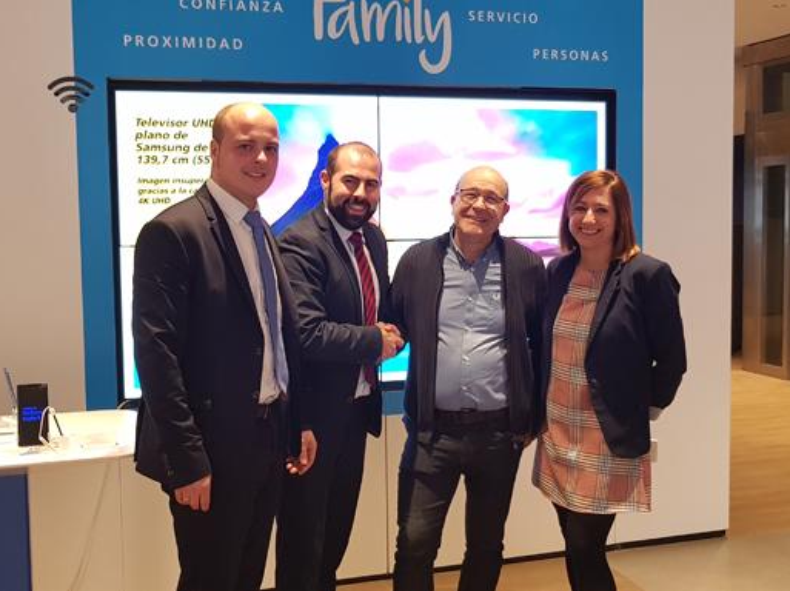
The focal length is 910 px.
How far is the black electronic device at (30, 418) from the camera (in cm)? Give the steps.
Edge pixels: (32, 383), (33, 446)
True span ≈ 20.3 cm
Span in pixels = sqrt((33 - 32)^2 + (446 - 383)^2) = 63 px
Depth = focal length * true span / span in pixels = 910 * 20.3 / 63 = 293.2 cm
